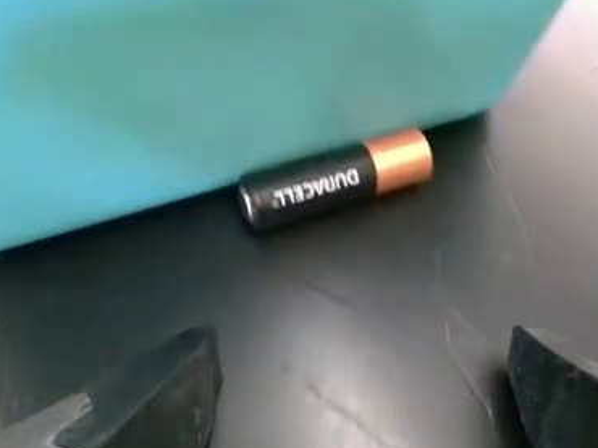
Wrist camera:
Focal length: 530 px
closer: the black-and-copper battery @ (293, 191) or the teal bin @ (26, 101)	teal bin
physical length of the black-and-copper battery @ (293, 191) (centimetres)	5
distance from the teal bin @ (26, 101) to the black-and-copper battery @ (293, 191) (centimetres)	5
